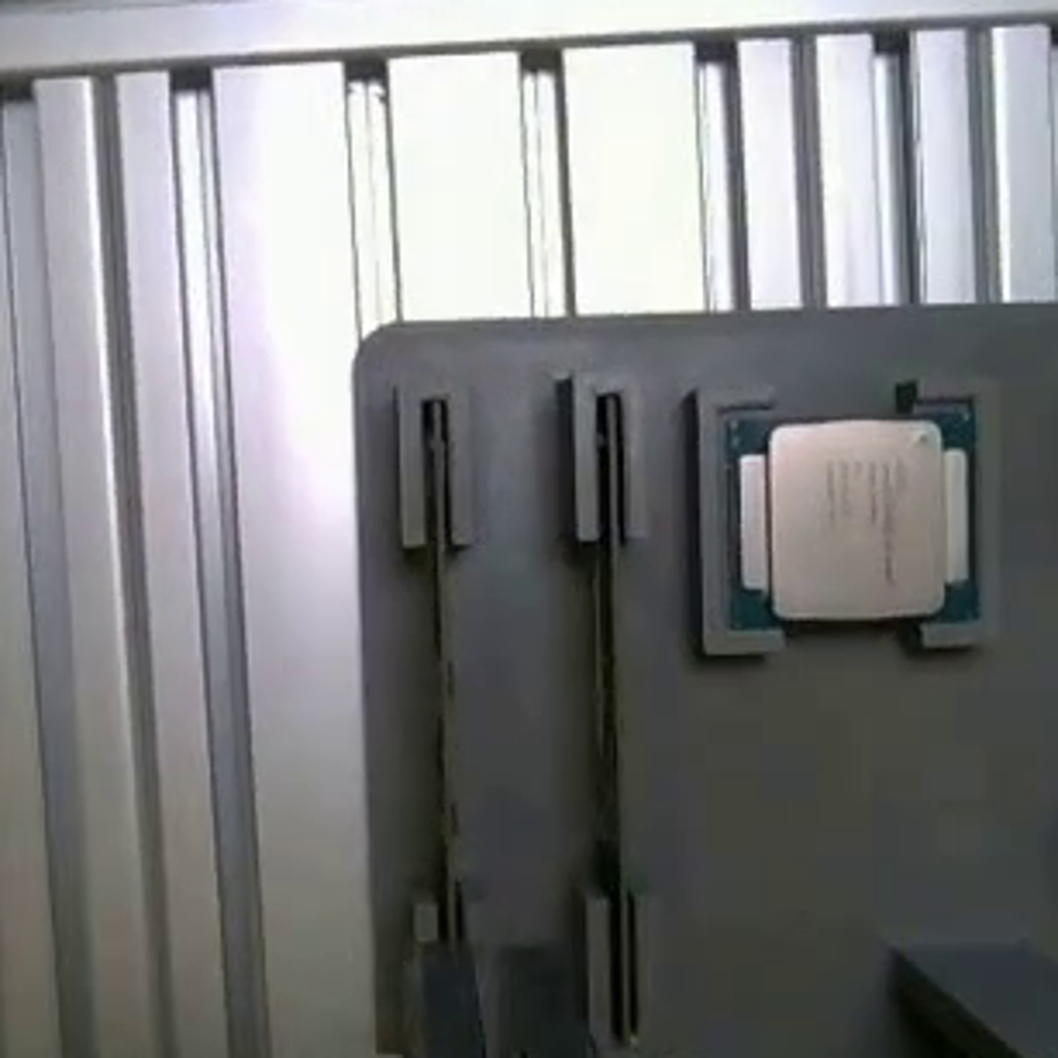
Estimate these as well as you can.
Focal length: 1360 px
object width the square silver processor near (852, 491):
4 centimeters
